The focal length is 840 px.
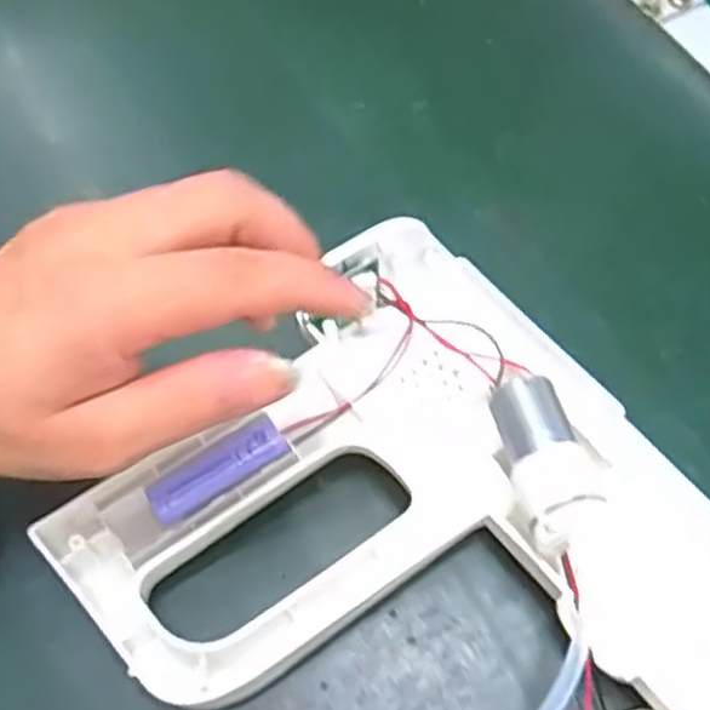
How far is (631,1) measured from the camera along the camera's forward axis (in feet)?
1.415

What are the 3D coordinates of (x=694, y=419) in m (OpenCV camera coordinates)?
(0.134, 0.026, 0.323)

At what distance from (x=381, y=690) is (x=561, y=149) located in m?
0.248

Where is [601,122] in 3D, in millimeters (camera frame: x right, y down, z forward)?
(114, -106, 390)

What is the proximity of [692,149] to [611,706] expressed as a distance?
25.0cm

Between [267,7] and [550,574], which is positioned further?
[267,7]

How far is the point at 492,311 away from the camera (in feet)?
1.048

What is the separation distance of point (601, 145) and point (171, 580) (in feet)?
0.864

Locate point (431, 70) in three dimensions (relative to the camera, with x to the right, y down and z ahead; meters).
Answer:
(0.038, -0.136, 0.416)

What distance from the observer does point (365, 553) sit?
27.5 centimetres

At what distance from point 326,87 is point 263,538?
228 millimetres

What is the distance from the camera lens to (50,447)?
0.217 meters

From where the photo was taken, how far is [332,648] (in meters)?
0.286

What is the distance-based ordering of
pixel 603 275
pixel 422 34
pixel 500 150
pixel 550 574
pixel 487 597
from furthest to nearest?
pixel 422 34
pixel 500 150
pixel 603 275
pixel 487 597
pixel 550 574

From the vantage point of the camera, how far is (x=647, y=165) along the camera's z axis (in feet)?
1.240

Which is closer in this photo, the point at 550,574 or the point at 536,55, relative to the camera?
the point at 550,574

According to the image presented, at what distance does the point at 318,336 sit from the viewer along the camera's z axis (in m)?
0.312

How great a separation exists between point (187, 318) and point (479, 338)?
0.135 meters

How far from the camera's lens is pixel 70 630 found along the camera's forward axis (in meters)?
0.294

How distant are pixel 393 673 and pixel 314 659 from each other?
0.028m

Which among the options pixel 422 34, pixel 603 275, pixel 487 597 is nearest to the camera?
pixel 487 597

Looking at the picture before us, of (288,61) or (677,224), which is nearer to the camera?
(677,224)

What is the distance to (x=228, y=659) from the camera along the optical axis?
0.273 m
